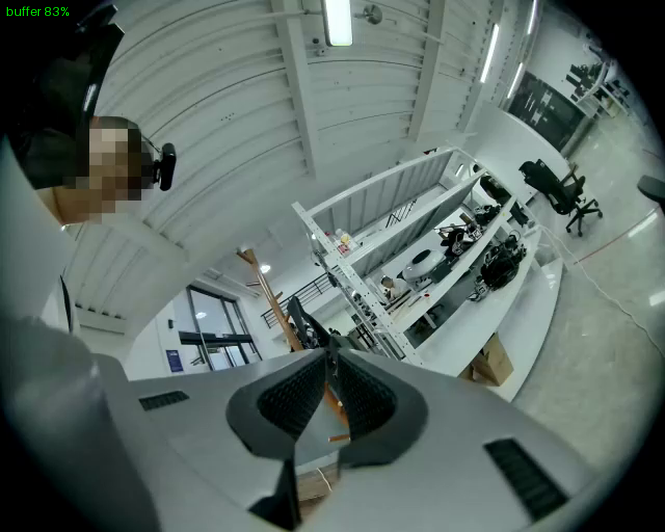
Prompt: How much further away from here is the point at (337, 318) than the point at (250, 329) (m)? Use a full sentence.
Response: The offset in depth of the point at (337, 318) relative to the point at (250, 329) is 1.41m.

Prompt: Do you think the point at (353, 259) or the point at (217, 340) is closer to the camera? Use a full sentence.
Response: Between the point at (353, 259) and the point at (217, 340), the lens is nearest to the point at (353, 259).

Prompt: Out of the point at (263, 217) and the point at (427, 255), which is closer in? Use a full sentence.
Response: Of the point at (263, 217) and the point at (427, 255), the shallower in depth is the point at (427, 255).

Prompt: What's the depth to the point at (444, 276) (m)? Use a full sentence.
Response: From the look of it, the point at (444, 276) is 0.79m from the camera.

